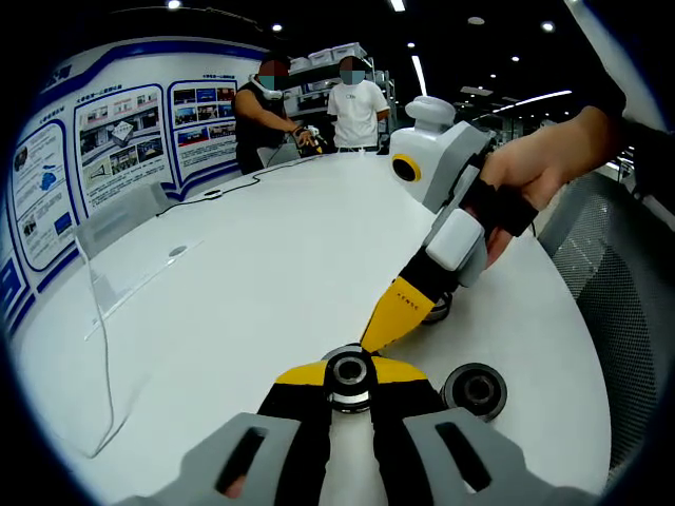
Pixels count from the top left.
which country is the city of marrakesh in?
morocco

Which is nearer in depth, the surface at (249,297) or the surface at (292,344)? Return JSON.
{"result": "surface at (292,344)"}

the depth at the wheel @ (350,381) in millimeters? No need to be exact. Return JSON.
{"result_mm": 110}

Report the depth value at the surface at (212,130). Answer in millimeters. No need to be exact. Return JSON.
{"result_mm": 1796}

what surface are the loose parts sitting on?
a white tabletop

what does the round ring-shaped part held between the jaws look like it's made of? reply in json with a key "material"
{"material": "metal"}

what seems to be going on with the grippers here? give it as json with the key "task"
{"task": "picking up or handling small round parts with hand-held grippers"}

